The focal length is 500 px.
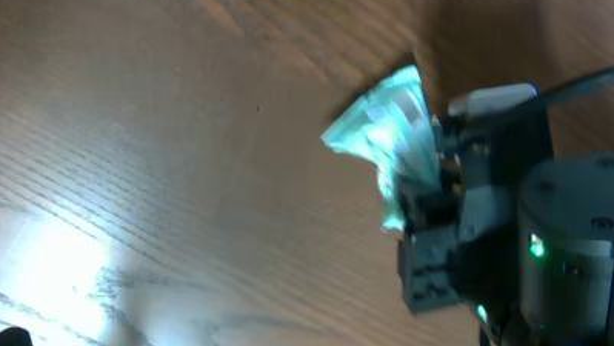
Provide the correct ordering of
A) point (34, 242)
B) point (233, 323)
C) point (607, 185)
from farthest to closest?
point (233, 323)
point (34, 242)
point (607, 185)

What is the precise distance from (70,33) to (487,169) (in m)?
0.278

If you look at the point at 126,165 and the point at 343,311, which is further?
the point at 343,311

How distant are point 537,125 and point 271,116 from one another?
182 millimetres

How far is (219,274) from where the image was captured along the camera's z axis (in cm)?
38.7

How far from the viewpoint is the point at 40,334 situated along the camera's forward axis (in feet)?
1.181

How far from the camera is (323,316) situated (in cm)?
41.6

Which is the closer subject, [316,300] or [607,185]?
[607,185]

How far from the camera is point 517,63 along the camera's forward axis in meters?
0.419

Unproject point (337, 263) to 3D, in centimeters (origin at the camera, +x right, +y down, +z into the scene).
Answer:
(2.4, 7.4, 41.1)

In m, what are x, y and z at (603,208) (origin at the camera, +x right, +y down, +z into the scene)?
(0.106, 0.013, 0.185)

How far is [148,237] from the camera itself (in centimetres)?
36.8

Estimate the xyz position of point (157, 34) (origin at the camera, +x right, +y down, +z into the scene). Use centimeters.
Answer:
(-10.5, -9.7, 34.4)

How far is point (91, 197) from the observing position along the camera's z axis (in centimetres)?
35.2

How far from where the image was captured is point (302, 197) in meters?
0.393

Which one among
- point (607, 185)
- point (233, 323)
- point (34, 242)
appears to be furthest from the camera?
point (233, 323)

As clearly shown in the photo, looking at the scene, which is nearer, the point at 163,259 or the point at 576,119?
the point at 163,259

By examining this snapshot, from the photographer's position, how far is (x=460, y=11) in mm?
398

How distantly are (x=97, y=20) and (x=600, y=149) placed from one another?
427 mm

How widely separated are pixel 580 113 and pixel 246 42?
0.959ft

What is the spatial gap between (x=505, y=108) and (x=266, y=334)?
0.256 meters

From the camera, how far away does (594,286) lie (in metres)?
0.179

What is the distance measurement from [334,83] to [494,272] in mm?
184
